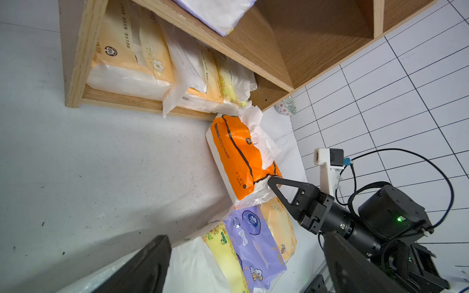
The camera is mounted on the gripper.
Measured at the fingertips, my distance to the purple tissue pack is 8.1 inches.
